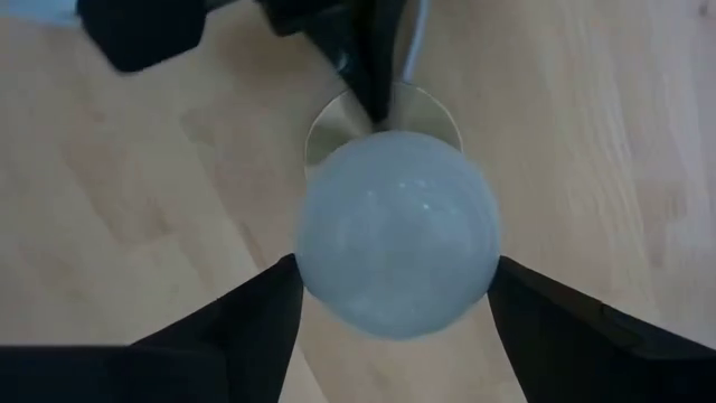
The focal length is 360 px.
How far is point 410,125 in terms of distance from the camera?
0.741ft

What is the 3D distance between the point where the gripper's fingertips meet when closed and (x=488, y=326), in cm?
19.6

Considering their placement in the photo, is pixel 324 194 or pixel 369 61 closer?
pixel 324 194

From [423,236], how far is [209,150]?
187 mm

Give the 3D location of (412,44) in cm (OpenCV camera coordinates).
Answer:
(3.0, -9.3, 21.1)

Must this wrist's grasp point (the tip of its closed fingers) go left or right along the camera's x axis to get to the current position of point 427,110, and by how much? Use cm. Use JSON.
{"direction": "right", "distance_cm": 3.1}

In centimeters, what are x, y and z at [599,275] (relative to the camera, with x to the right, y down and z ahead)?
(17.0, 5.2, 25.7)

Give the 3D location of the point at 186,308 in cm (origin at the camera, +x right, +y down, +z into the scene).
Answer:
(-13.0, 7.8, 27.0)

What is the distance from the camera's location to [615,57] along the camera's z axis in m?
0.212

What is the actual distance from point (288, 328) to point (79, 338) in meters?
0.286

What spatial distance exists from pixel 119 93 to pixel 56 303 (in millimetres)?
171

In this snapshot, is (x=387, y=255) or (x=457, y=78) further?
(x=457, y=78)

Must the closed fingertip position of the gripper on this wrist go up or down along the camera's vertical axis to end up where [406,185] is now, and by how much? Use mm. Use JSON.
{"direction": "up", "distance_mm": 23}

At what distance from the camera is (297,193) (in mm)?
241

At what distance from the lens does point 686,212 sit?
0.241 meters

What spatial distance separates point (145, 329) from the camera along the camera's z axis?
27.6 cm

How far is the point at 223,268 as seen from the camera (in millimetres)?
259

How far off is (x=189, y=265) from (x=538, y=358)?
24.2cm

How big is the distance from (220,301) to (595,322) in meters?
0.071

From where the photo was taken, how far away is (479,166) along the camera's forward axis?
0.233 metres

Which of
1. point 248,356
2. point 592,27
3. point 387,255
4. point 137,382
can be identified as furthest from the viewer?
point 592,27

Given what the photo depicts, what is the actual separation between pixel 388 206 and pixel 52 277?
296 mm

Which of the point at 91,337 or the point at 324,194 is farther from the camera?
the point at 91,337

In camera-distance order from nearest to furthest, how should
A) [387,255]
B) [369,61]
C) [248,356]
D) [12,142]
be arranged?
1. [248,356]
2. [387,255]
3. [369,61]
4. [12,142]

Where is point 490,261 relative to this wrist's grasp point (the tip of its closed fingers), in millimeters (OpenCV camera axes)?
(24, -3, -13)

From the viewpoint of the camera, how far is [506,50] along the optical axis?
0.212 metres

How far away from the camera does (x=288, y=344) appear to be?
3.52 inches
